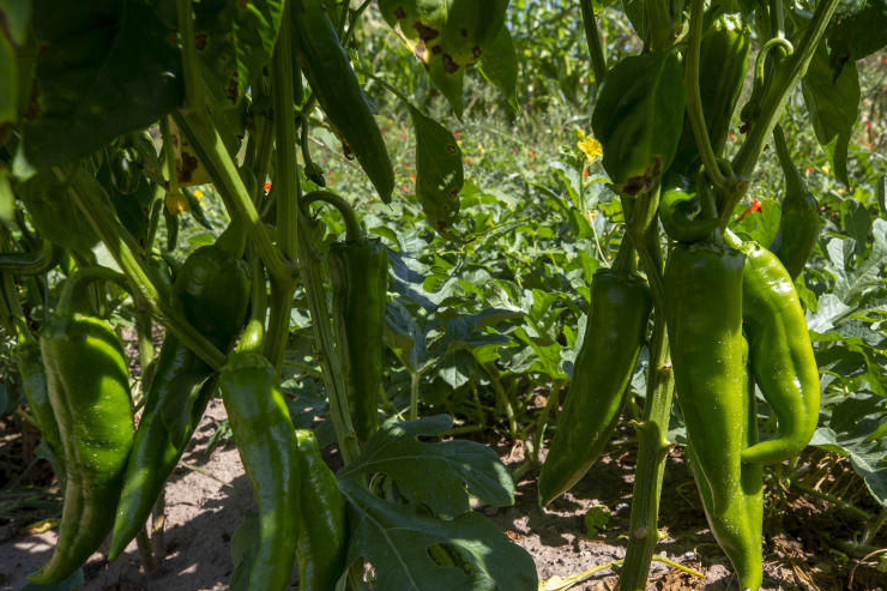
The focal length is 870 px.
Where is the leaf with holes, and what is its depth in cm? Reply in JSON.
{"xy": [438, 170], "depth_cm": 45.6}
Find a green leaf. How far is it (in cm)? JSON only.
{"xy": [435, 466], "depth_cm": 39.4}
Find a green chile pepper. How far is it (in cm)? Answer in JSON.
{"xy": [718, 396], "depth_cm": 38.0}
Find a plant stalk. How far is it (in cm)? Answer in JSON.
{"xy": [637, 534], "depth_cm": 44.0}
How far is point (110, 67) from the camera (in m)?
0.267
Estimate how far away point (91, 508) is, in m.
0.345
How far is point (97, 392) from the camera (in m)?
0.333
